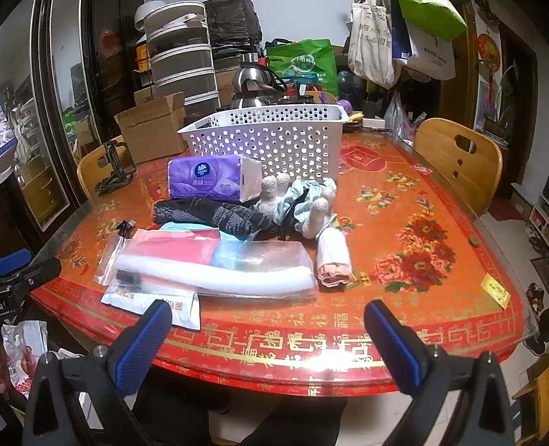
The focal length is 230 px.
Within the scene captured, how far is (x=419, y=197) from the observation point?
355mm

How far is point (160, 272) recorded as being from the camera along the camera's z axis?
213 millimetres

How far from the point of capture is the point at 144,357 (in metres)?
0.070

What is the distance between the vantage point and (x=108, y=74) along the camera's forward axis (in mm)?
864

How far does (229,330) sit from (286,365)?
0.215ft

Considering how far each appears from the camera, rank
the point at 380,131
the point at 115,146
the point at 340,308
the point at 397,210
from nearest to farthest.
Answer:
the point at 340,308, the point at 397,210, the point at 115,146, the point at 380,131

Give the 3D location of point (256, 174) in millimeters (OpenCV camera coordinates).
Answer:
(-27, -74, 341)

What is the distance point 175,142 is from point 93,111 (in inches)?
26.75

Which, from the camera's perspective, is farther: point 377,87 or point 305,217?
point 377,87

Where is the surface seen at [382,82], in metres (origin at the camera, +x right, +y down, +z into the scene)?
(0.457, -0.600, 0.749)

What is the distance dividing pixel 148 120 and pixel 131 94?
822 mm

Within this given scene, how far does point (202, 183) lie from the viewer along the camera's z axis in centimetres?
30.3

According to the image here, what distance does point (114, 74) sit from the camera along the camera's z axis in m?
0.904

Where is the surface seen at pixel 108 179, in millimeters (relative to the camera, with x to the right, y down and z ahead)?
(-476, -134, 522)

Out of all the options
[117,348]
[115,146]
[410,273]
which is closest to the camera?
[117,348]

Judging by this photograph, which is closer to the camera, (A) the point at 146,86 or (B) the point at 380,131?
(B) the point at 380,131

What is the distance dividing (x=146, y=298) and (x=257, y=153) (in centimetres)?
27.7

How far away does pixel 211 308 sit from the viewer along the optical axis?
0.724 feet

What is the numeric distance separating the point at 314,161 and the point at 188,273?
0.262m

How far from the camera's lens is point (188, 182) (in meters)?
0.308

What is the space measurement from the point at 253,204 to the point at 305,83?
1.069 metres

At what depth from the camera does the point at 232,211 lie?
10.46 inches

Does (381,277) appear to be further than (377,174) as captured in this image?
No
